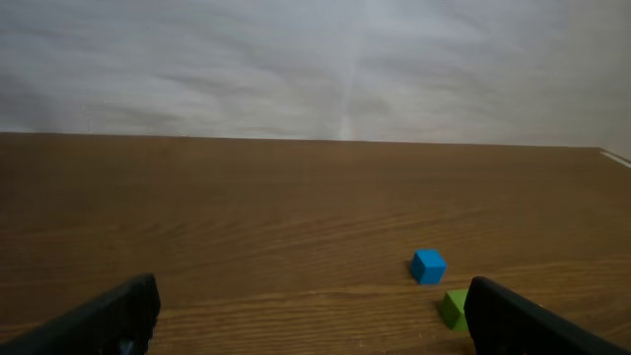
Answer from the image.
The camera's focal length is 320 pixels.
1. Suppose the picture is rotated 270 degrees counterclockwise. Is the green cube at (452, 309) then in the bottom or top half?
bottom
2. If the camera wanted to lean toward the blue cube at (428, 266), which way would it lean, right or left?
right
